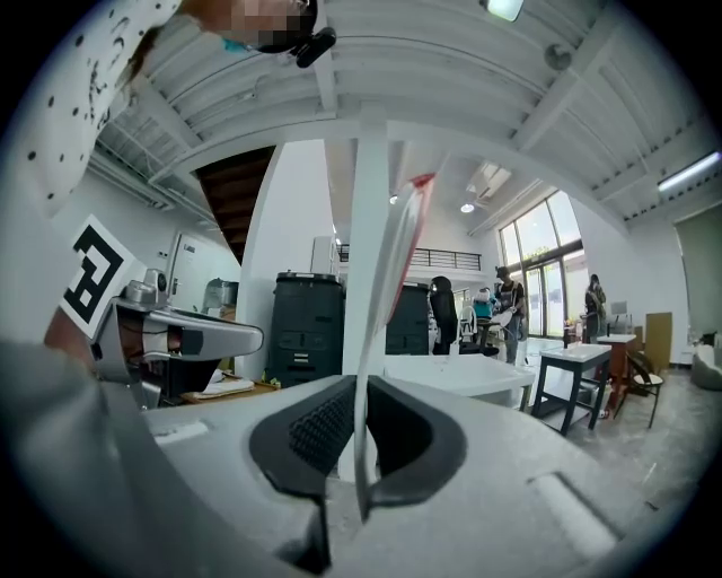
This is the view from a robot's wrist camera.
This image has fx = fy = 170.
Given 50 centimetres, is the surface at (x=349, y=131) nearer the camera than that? No.
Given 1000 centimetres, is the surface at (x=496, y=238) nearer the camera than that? Yes.
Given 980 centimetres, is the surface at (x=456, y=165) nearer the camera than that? Yes.
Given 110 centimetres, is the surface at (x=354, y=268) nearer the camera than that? Yes.
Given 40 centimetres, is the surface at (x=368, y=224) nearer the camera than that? No.
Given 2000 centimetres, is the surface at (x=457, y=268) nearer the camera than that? Yes.
